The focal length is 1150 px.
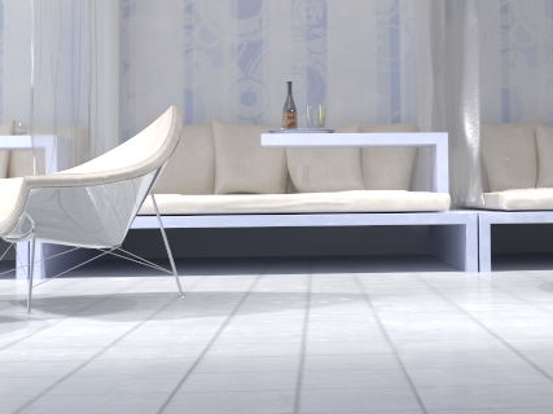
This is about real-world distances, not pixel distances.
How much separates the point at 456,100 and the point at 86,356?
13.3ft

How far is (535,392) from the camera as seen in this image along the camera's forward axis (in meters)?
2.20

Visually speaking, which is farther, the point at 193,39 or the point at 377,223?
the point at 193,39

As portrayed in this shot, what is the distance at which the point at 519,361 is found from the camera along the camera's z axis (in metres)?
2.62

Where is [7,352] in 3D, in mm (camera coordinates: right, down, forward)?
(-673, 364, 3022)

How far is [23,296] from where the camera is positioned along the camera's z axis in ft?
15.6

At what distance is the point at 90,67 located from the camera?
725 cm

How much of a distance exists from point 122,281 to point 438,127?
264cm

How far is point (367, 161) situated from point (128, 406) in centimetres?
556

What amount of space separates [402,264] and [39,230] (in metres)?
2.81

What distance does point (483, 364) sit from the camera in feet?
8.52

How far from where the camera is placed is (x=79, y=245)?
435cm

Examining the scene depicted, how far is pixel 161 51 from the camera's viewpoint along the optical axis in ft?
26.2

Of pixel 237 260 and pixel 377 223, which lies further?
pixel 237 260

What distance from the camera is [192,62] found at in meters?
7.97

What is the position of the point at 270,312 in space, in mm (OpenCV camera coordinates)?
(-18, 352, 3904)

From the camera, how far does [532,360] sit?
264 centimetres

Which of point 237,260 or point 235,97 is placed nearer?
point 237,260

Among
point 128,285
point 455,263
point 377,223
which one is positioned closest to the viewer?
point 128,285

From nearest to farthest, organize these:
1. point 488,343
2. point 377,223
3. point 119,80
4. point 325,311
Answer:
point 488,343, point 325,311, point 377,223, point 119,80

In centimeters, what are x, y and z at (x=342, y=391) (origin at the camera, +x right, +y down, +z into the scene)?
(13, 36, 229)

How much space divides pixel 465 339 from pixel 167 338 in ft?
2.69

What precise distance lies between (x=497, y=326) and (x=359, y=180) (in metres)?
4.18
